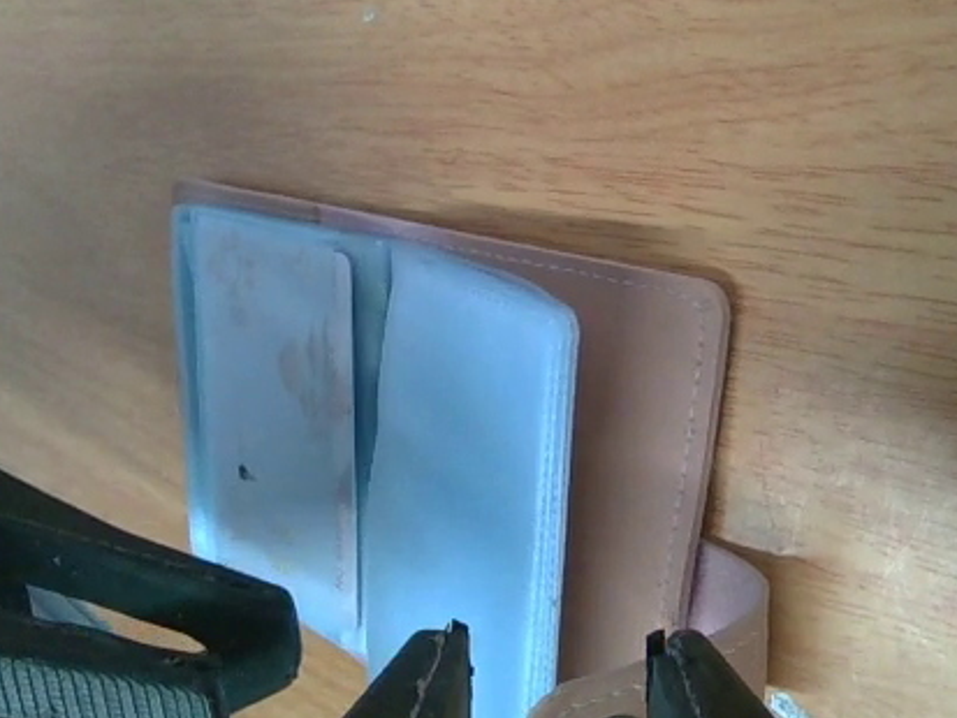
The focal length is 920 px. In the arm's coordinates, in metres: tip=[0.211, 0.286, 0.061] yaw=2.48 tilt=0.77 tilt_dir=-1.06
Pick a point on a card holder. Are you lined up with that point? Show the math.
Card holder: pixel (617, 559)
Spot straight below the gripper: (798, 539)
Error right in the image ≈ -0.032 m
Error up in the image ≈ -0.011 m
Image right, in the arm's axes = (cos(yaw), sin(yaw)) = (cos(2.48), sin(2.48)) = (-0.789, 0.614)
Image up, in the arm's axes = (-sin(yaw), cos(yaw)) = (-0.614, -0.789)
Move = error right × image right + error up × image up = -0.032 × (-0.789, 0.614) + (-0.011) × (-0.614, -0.789) = (0.032, -0.011) m
New position = tip + move = (0.211, 0.286) + (0.032, -0.011) = (0.243, 0.275) m
Length of the move = √(0.032² + (-0.011)²) = 0.034 m
Lined up (within 0.02 m)? 0.034 ≥ 0.02, so no
